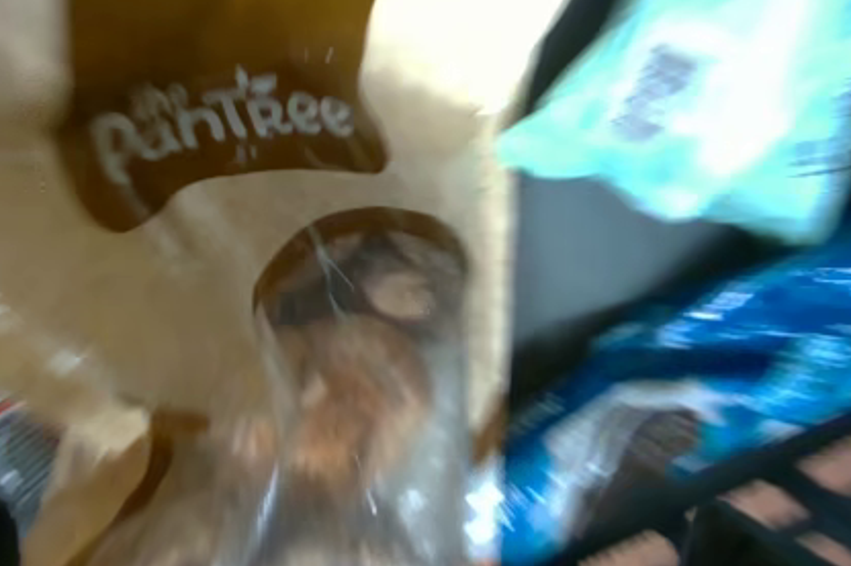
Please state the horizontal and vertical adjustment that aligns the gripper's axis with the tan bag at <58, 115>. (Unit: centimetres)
Left: 7 cm; up: 4 cm.
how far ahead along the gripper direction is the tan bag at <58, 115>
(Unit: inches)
~4 in.
